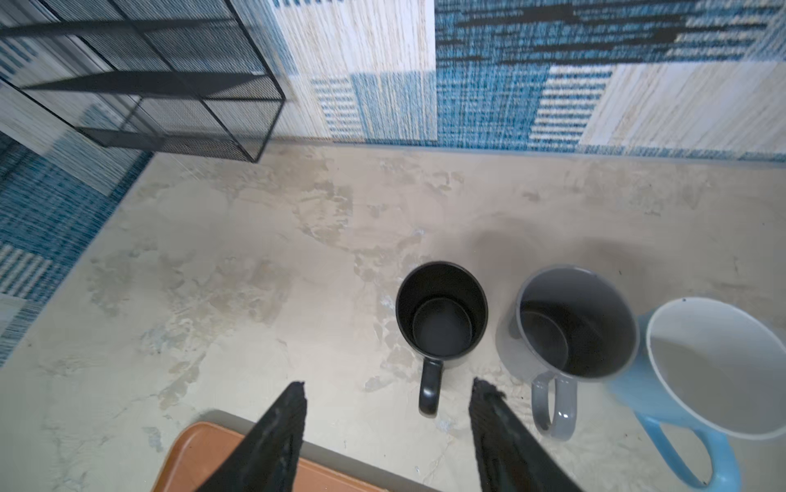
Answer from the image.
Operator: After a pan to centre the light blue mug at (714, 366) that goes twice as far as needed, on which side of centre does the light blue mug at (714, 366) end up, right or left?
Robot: left
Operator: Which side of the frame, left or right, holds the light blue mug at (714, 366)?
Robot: right
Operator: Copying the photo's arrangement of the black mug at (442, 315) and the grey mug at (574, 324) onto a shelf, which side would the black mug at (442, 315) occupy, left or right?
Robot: left
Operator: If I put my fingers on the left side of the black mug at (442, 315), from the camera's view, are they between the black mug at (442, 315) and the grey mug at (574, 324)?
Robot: no
